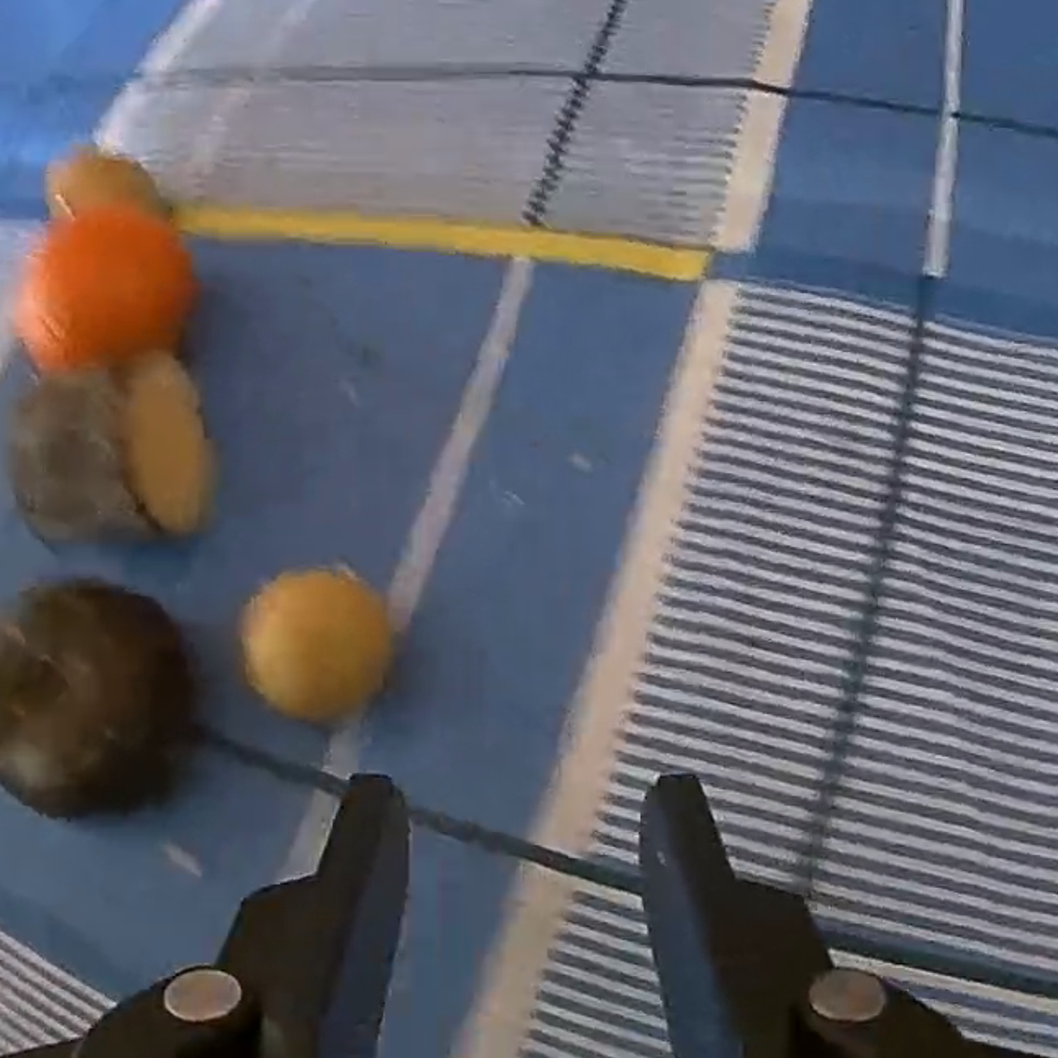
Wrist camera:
Input: Someone meant to say 'the right one' of the small tan round fruit at <318, 636> and the dark round fruit at <72, 688>, as the camera sees them, but said 'the left one' by mistake. Which did they intend, the dark round fruit at <72, 688> or the small tan round fruit at <318, 636>?
Output: The small tan round fruit.
Input: Which way would a fan aimed from the dark round fruit at <72, 688> at the small tan round fruit at <318, 636> push the air, right or left as seen by the camera?
Output: Right.
